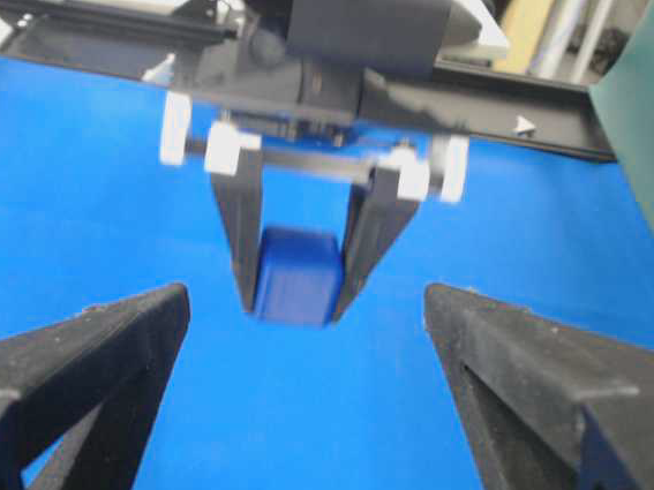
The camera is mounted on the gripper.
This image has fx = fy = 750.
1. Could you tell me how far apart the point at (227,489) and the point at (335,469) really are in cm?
6.7 centimetres or so.
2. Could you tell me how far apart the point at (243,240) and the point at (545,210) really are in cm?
50.1 centimetres or so.
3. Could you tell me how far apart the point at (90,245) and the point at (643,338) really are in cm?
44.8 centimetres or so.
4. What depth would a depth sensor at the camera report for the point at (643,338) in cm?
Somewhere near 60.5 centimetres.
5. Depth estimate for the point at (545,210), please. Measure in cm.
The point at (545,210) sits about 74.3 centimetres away.
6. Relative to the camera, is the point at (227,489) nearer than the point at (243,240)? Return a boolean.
false
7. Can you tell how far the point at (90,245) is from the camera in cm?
Depth: 59.0 centimetres.
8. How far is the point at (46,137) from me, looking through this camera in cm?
70.5 centimetres from the camera.
